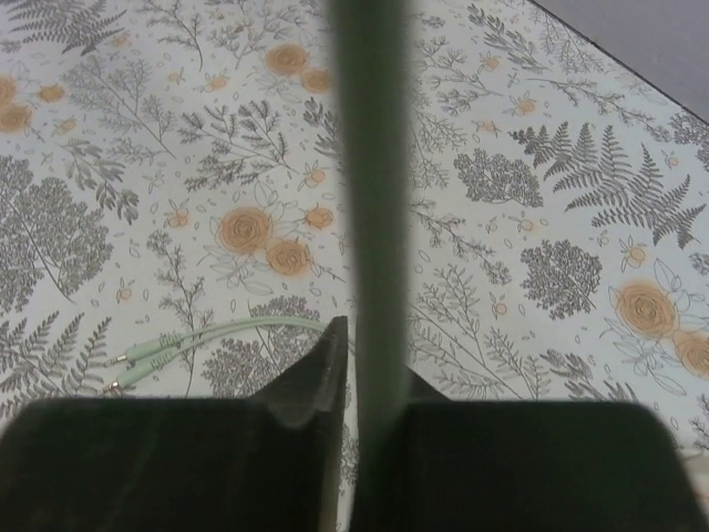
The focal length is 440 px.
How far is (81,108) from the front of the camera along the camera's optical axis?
1.232ft

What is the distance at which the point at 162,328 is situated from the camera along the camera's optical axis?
29.1 cm

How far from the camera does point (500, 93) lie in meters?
0.38

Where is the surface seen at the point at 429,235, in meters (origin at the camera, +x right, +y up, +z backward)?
(0.055, 0.026, -0.322)

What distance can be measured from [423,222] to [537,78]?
0.625 ft

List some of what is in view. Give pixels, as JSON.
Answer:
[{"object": "cable", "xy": [371, 166]}]

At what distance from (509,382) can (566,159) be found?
0.19 m

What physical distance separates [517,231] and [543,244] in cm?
2.0

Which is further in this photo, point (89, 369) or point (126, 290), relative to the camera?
point (126, 290)

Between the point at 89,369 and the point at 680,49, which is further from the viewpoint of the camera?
the point at 680,49

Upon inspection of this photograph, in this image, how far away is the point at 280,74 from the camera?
39.2 centimetres

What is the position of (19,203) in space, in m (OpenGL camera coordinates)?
(-0.260, 0.052, -0.334)

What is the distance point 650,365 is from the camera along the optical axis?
28.1 cm

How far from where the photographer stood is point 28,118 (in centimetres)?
37.1

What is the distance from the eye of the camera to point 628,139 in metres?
0.36

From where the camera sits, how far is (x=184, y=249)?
316 millimetres

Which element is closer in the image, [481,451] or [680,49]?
[481,451]

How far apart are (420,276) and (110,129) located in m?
0.29
